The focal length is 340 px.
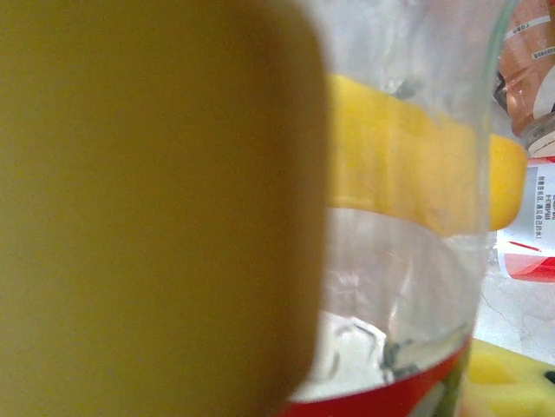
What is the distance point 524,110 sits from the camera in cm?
19.3

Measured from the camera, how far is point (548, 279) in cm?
15.8

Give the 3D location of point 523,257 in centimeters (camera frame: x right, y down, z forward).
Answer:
(11.7, 2.2, 15.9)

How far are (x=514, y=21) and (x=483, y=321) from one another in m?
0.178

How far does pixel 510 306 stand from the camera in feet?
0.668

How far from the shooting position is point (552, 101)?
18.2cm

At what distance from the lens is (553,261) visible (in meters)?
0.151

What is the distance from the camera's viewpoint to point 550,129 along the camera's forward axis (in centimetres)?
18.3

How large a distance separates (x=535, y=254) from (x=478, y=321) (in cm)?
7.7

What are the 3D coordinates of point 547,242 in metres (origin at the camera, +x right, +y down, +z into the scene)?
(0.122, 0.015, 0.151)

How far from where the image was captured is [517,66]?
0.193m

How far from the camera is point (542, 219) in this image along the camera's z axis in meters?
0.153

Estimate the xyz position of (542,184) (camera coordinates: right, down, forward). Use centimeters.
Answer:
(12.4, -1.2, 15.6)

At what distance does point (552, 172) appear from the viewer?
0.155 meters
